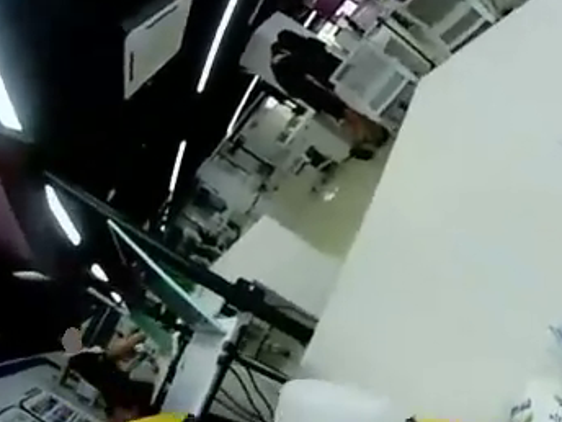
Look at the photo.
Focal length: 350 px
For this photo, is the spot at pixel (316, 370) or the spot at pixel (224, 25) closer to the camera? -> the spot at pixel (316, 370)
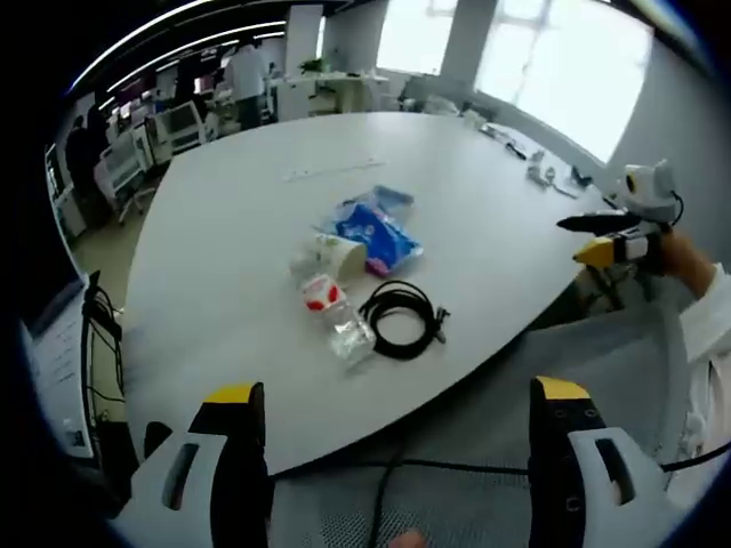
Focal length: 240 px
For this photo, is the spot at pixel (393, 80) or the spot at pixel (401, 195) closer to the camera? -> the spot at pixel (401, 195)
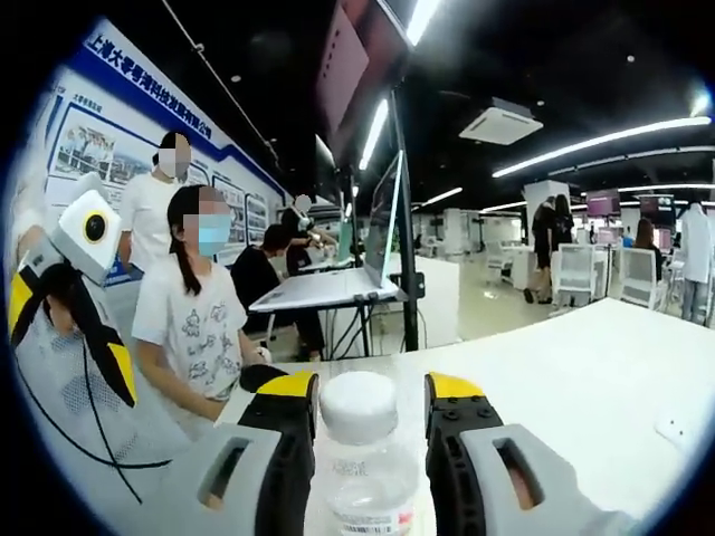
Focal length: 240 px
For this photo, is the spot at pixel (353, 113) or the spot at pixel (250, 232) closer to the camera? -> the spot at pixel (353, 113)
